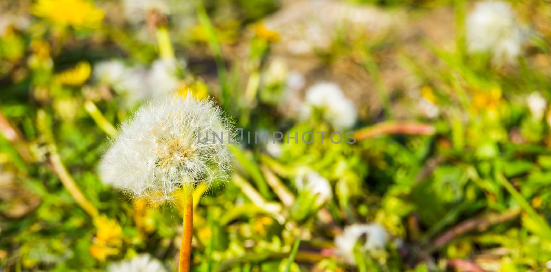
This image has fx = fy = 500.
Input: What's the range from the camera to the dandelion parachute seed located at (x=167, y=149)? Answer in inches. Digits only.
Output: 5.9
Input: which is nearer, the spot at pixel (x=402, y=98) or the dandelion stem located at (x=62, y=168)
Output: dandelion stem located at (x=62, y=168)
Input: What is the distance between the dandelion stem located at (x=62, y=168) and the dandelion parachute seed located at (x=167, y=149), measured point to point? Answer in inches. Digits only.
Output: 4.4
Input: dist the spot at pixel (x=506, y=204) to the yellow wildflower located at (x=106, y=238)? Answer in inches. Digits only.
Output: 7.0
